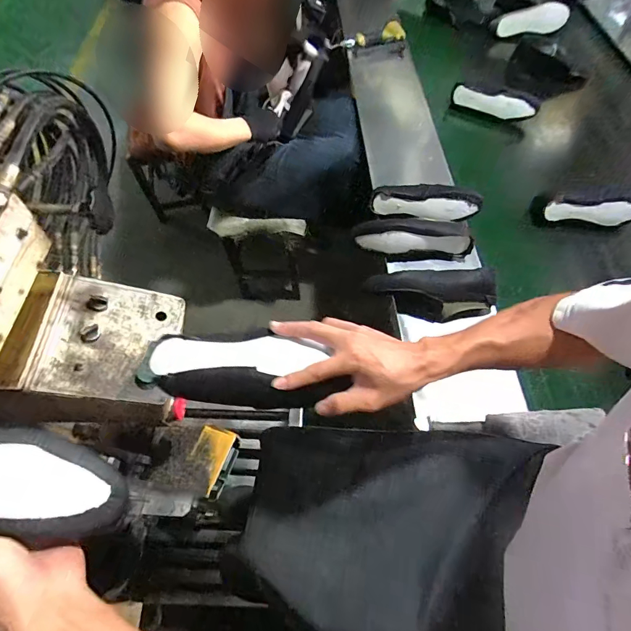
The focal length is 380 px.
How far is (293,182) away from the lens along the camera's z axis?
50.43 inches

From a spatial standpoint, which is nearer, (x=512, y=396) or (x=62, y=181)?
(x=62, y=181)

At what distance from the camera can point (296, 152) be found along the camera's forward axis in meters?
1.19

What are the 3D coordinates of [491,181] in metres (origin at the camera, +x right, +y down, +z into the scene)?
(0.752, -0.575, 1.637)

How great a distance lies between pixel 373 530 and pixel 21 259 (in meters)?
0.63

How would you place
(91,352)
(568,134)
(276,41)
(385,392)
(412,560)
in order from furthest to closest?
(568,134) > (276,41) > (91,352) > (412,560) > (385,392)

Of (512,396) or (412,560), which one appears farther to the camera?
(512,396)

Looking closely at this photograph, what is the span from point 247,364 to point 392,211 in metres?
0.67

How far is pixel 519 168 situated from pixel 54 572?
1911mm

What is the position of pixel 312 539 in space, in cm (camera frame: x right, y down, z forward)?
(-0.4, 33.0, 56.4)

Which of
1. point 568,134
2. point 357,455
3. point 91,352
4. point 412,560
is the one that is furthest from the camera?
point 568,134

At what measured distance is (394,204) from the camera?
95.6 centimetres

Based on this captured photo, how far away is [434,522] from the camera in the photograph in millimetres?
537

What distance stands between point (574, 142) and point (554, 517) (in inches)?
70.32

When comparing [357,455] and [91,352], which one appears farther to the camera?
[91,352]

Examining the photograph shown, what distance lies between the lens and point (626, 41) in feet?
5.73

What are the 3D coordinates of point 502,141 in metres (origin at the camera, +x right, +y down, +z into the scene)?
(0.707, -0.658, 1.443)

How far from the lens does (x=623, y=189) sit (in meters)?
1.04

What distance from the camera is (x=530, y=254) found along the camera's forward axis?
1161 mm

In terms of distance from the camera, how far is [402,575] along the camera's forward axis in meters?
0.51

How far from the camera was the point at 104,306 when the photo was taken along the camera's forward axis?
28.63 inches

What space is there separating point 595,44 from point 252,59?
1536 mm

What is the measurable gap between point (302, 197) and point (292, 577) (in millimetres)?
1131
